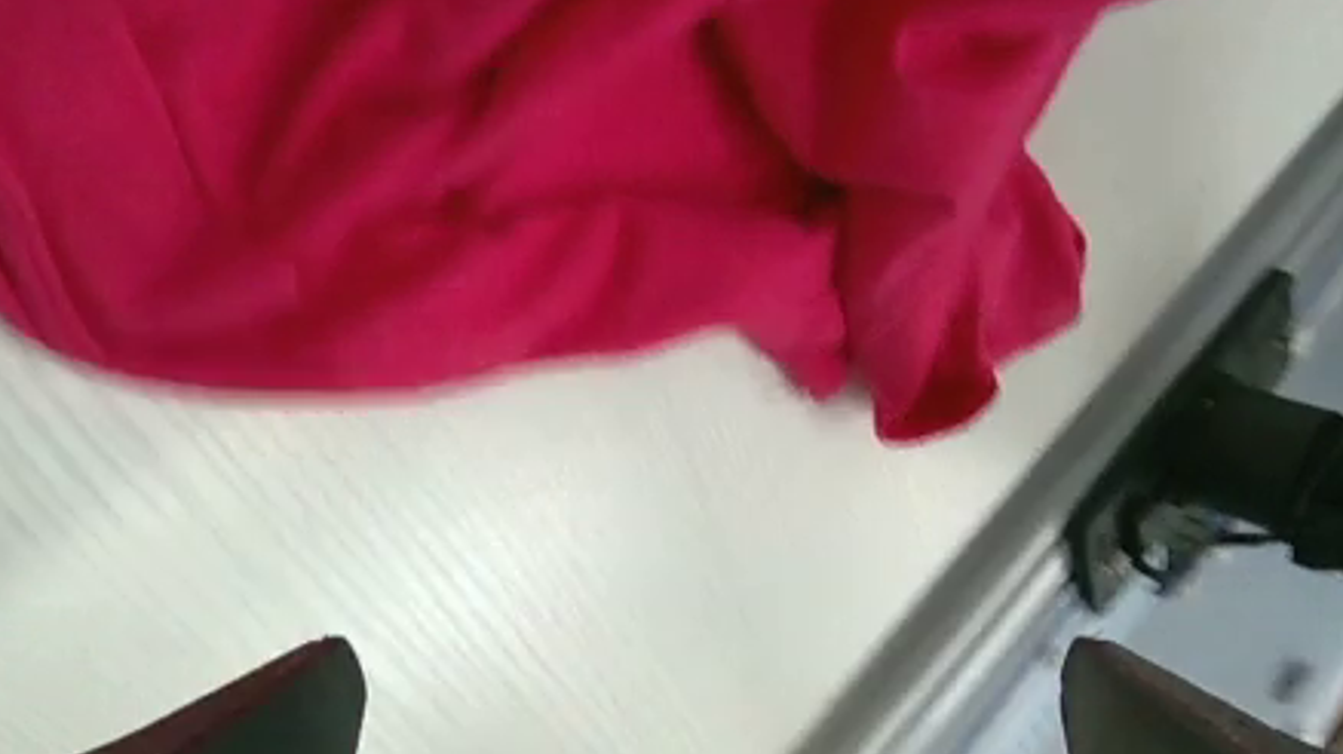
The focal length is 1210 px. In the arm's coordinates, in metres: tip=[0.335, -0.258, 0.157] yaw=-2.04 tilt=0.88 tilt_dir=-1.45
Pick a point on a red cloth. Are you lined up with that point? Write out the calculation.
Red cloth: at (326, 81)
Going straight down, the gripper lands at: (214, 402)
Gap right in the image ≈ 0.028 m
Gap up in the image ≈ 0.059 m
Image right, in the arm's axes = (cos(yaw), sin(yaw)) = (cos(-2.04), sin(-2.04)) = (-0.452, -0.892)
Image up, in the arm's axes = (-sin(yaw), cos(yaw)) = (0.892, -0.452)
Move = gap right * image right + gap up * image up = 0.028 * (-0.452, -0.892) + 0.059 * (0.892, -0.452) = (0.040, -0.052) m
Goal = tip + move = (0.335, -0.258) + (0.040, -0.052) = (0.375, -0.310) m
Distance to move = sqrt(0.040^2 + (-0.052)^2) = 0.066 m
Lined up (within 0.02 m)? 0.066 >= 0.02, so no
